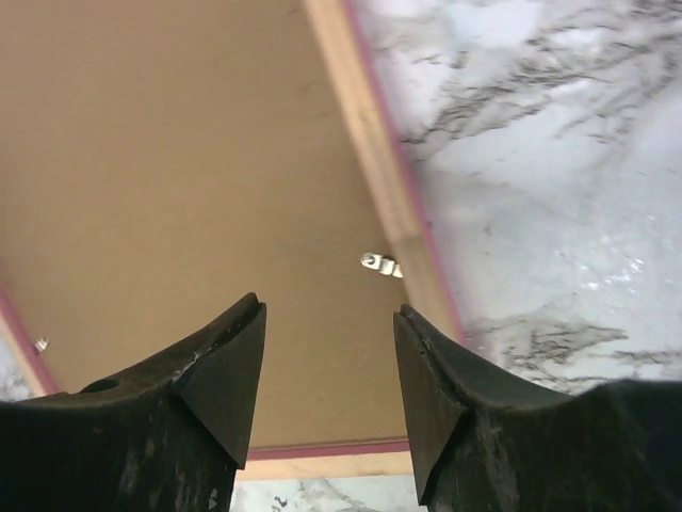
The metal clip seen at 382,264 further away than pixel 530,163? Yes.
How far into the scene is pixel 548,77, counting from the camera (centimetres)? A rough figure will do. It's 17cm away.
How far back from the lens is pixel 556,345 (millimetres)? I'd estimate 198mm.
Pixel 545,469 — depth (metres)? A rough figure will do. Somewhere near 0.04m.
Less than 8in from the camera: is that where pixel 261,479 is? No.
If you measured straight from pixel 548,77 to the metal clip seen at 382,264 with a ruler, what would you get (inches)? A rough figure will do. Roughly 4in.
